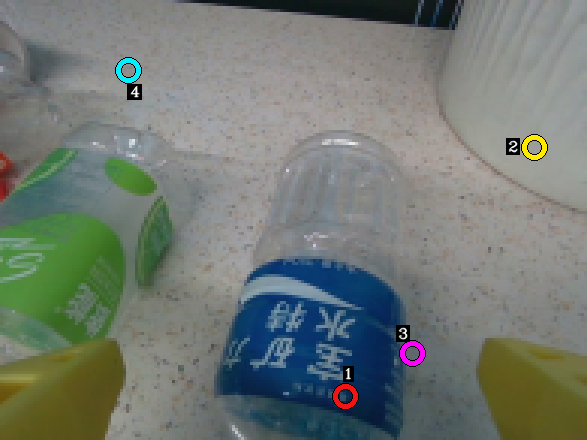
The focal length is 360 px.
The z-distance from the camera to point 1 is 0.102 meters.
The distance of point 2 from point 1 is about 0.187 meters.
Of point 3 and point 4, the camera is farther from point 4.
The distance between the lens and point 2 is 0.206 meters.
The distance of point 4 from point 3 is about 0.309 meters.
